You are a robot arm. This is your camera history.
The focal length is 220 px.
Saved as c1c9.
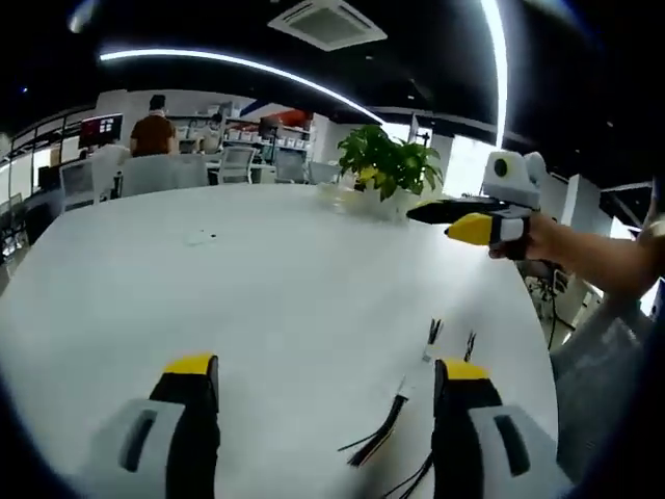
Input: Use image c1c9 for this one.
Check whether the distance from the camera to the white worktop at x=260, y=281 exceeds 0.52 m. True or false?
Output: false
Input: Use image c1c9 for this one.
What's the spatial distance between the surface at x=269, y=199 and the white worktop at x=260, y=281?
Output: 0.539 m
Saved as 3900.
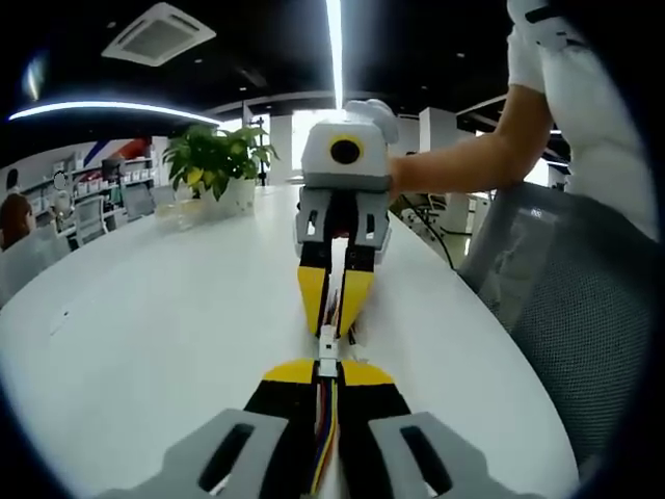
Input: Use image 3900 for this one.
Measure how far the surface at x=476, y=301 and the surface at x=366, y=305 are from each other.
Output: 0.143 m
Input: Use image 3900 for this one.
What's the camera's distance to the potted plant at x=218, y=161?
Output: 0.543 m
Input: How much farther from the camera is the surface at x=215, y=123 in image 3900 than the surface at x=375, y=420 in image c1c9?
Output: 4.605 m
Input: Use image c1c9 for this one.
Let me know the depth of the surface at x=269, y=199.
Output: 0.734 m
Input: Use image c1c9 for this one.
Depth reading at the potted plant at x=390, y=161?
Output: 0.639 m
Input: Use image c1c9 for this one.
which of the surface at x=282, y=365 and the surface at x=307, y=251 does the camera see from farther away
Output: the surface at x=307, y=251
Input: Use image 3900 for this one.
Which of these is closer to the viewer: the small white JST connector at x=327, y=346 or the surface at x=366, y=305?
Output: the small white JST connector at x=327, y=346
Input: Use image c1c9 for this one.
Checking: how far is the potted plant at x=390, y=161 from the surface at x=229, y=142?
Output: 5.012 m
